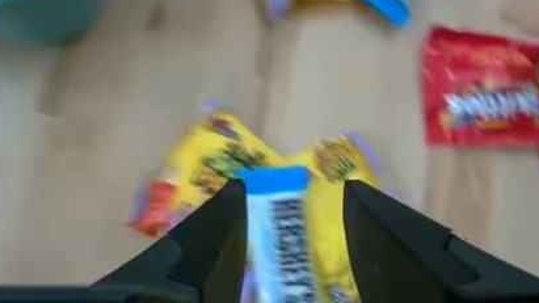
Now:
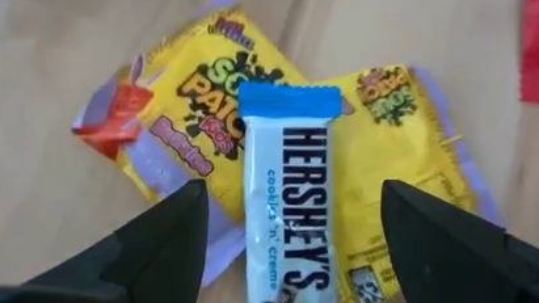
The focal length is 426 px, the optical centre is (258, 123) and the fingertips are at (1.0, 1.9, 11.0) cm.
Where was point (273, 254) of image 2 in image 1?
[275, 286]
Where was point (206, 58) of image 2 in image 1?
[207, 152]
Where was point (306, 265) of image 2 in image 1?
[297, 289]
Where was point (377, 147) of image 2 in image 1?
[333, 200]
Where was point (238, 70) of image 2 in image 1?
[233, 158]
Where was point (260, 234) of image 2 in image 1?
[264, 273]
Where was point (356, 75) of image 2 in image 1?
[312, 148]
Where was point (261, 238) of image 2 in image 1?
[266, 276]
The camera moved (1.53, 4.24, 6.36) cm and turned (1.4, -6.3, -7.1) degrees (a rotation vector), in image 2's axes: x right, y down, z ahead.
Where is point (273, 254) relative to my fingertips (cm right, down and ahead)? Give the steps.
In image 1: (275, 286)
Lens distortion: small
Corrected for the turn = (275, 286) rotated by (-1.4, 6.3, 7.1) degrees = (301, 303)
Disparity in y = 303 - 254 = 49 px
Pixels from centre = 303 - 123 = 180 px
Depth = (focal length * move down - pixels from centre * move ahead) / disparity = (426 * 4.24 - 180 * 6.36) / 49 = (1806.24 - 1144.8) / 49 = 661.44 / 49 = 13.5 cm
Right of the camera = (x - centre x) * depth / focal length = (273 - 258) * 13.5 / 426 = 0.5 cm
Down from the camera = (y - centre y) * depth / focal length = (254 - 123) * 13.5 / 426 = 4.2 cm
Offset = (right, down, depth) - fingertips = (0.5, 4.2, 13.5) - (1.0, 1.9, 11.0) = (-0.5, 2.3, 2.5) cm
Between the fingers? no
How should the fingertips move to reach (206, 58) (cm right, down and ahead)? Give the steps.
In image 1: (207, 152)
Lens distortion: small
Corrected for the turn = (207, 152) rotated by (-1.4, 6.3, 7.1) degrees = (250, 159)
Disparity in y = 159 - 58 = 101 px
Pixels from centre = 159 - 123 = 36 px
Depth = (focal length * move down - pixels from centre * move ahead) / disparity = (426 * 4.24 - 36 * 6.36) / 101 = (1806.24 - 228.96) / 101 = 1577.28 / 101 = 15.6 cm
Right of the camera = (x - centre x) * depth / focal length = (206 - 258) * 15.6 / 426 = -1.9 cm
Down from the camera = (y - centre y) * depth / focal length = (58 - 123) * 15.6 / 426 = -2.4 cm
Offset = (right, down, depth) - fingertips = (-1.9, -2.4, 15.6) - (1.0, 1.9, 11.0) = (-2.9, -4.3, 4.6) cm
Between the fingers? no
